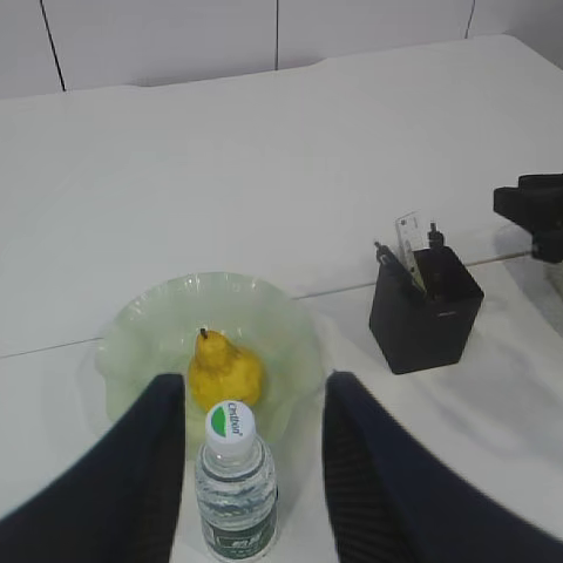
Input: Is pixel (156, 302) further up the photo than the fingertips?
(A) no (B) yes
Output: B
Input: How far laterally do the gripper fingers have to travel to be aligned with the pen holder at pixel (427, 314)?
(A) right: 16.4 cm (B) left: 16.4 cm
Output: A
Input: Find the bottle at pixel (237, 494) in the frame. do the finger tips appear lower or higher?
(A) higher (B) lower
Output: A
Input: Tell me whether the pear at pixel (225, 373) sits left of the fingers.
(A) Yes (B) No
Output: A
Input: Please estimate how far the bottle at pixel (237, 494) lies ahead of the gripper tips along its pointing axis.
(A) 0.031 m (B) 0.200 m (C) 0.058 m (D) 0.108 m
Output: B
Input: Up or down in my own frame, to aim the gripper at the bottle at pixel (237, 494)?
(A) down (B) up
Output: A
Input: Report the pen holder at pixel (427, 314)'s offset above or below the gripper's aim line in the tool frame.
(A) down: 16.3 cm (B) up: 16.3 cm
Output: A
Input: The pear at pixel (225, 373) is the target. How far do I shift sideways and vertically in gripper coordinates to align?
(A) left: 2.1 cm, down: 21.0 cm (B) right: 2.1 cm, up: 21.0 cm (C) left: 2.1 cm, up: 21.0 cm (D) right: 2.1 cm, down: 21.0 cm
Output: A
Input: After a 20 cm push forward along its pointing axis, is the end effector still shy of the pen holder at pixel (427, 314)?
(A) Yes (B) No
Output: A
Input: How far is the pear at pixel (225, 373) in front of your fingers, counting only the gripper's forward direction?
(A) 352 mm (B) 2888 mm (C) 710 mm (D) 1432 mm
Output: A
